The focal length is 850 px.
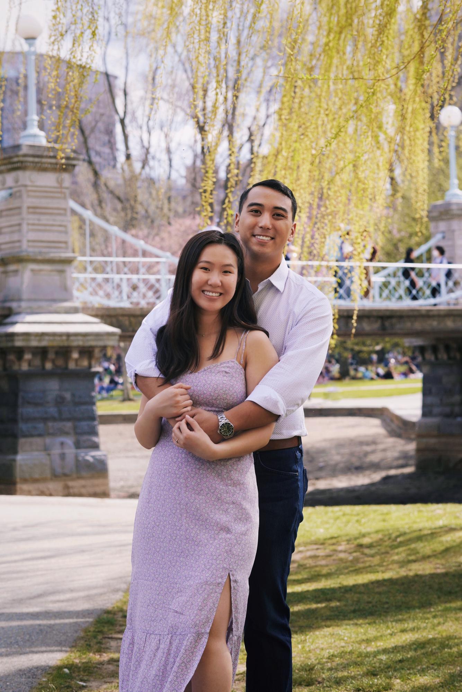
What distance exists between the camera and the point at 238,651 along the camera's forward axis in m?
2.28

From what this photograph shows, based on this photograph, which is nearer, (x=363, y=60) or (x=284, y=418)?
(x=284, y=418)

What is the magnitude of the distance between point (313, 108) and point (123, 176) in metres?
19.5

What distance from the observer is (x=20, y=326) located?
1045cm

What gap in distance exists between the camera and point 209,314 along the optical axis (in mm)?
2346

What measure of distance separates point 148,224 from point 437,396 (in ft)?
39.8

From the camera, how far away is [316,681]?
11.0 feet

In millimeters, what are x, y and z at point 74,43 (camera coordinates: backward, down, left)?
(-3037, -1078, 557)

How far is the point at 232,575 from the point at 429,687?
146 centimetres

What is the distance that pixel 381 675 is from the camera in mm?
3393

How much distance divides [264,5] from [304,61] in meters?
0.42

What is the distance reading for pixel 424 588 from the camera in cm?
540

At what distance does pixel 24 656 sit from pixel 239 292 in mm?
2057

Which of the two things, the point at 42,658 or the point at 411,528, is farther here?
the point at 411,528

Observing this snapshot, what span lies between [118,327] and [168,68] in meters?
9.19

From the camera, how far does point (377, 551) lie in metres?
6.89

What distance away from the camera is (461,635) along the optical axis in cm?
405

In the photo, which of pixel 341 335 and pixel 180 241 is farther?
pixel 180 241

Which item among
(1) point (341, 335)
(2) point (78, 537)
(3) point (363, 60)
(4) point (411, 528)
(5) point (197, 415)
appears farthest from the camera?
(1) point (341, 335)

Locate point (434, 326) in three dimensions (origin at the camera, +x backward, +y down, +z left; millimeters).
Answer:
(-14523, -327, -3461)

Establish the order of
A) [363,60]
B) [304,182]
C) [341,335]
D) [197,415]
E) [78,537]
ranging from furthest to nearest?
[341,335], [78,537], [304,182], [363,60], [197,415]

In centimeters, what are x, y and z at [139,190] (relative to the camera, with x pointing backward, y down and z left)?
(-2388, -437, 257)

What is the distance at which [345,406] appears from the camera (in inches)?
990
